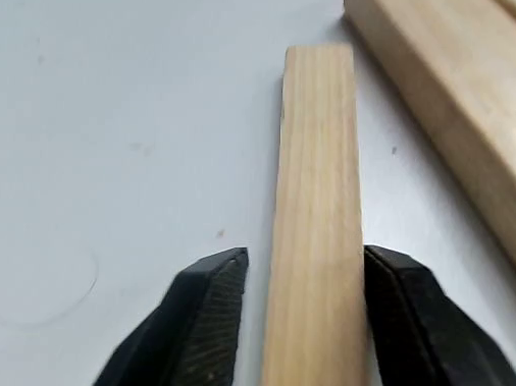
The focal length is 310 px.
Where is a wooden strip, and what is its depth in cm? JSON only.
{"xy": [315, 377], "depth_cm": 7.6}
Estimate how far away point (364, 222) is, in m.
0.11
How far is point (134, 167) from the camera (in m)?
0.11
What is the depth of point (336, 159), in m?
0.10
